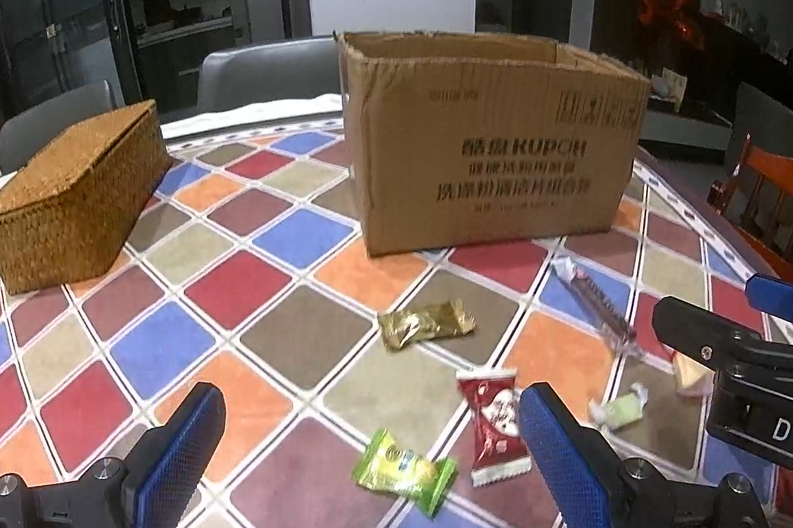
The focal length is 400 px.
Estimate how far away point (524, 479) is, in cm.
17.5
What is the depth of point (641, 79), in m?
0.224
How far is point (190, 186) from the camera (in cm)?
42.4
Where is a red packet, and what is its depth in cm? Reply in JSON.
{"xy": [500, 452], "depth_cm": 17.4}
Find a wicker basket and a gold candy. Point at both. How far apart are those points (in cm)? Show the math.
Wicker basket: pixel (60, 224), depth ≈ 26.6 cm
Gold candy: pixel (403, 326), depth ≈ 24.7 cm
Offset across the image ≈ 29.8 cm
Depth offset = 26.6 - 24.7 = 1.9 cm
Total distance = √(offset across the image² + depth offset²) = √(29.8² + 1.9²) = 29.9 cm
